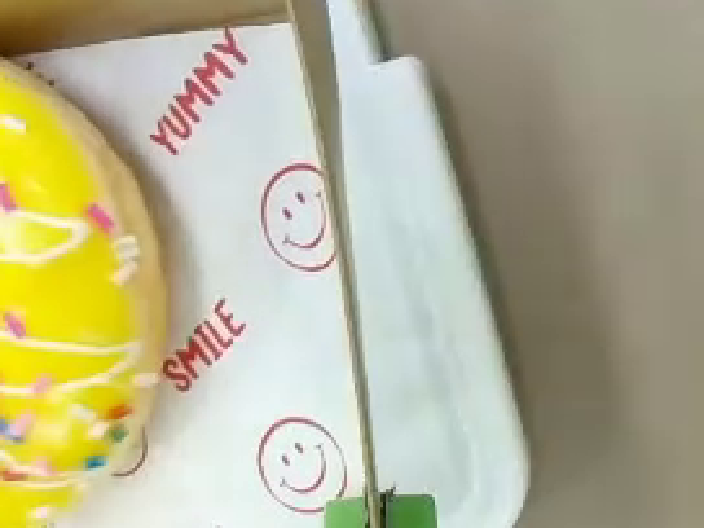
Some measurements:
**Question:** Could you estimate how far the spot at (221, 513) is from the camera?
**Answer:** 17.9 centimetres

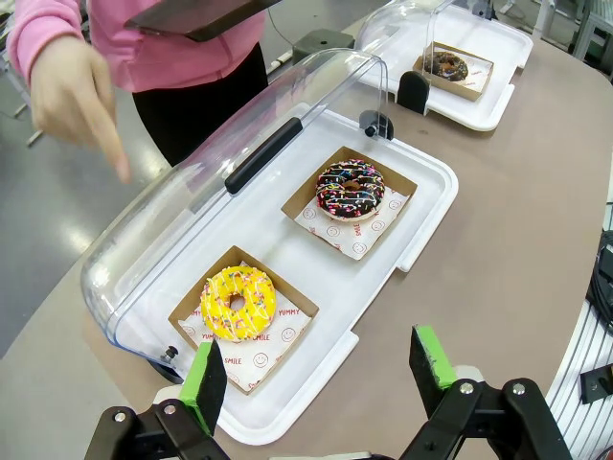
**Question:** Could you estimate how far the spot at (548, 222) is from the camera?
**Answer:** 44.0 centimetres

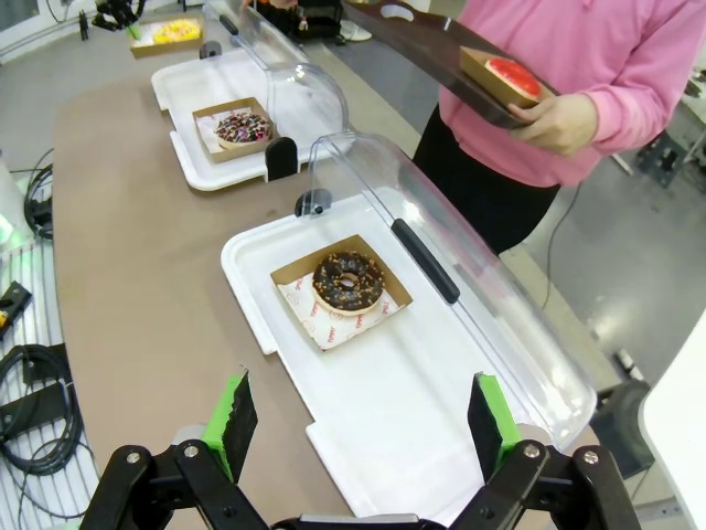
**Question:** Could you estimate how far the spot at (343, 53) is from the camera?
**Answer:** 280.2 centimetres

